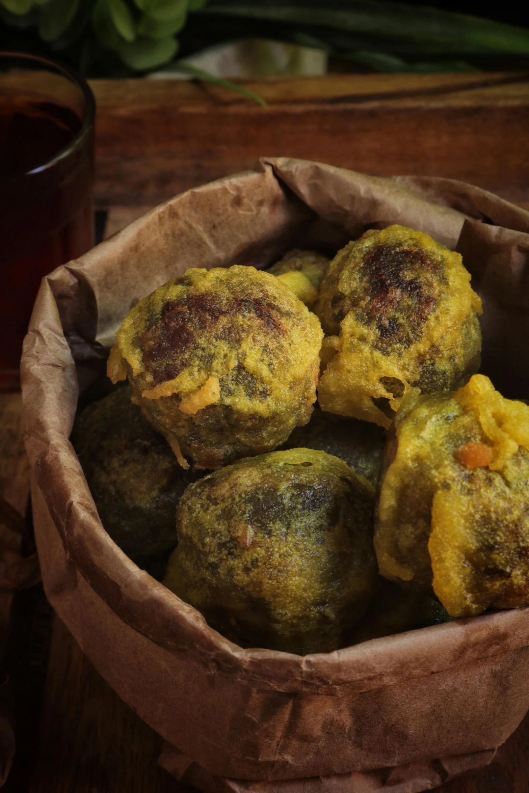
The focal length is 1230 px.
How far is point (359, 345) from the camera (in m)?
0.27
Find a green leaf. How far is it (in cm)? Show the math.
Position in the image: (216, 81)
Opposite edges: (171, 63), (267, 105)
Size in the image = √((267 - 171)² + (105 - 63)²) = 105 px
True size ≈ 3.6 cm
Depth = focal length × true size / size in the image = 1230 × 3.6 / 105 = 42.2 cm
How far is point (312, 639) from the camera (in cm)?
25.5
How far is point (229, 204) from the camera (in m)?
0.31
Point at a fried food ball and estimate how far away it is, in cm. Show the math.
Position in the image: (278, 550)
Opposite edges: (173, 552), (373, 550)
Size in the image = √((373 - 173)² + (552 - 550)²) = 200 px
True size ≈ 4.1 cm
Depth = focal length × true size / size in the image = 1230 × 4.1 / 200 = 25.2 cm
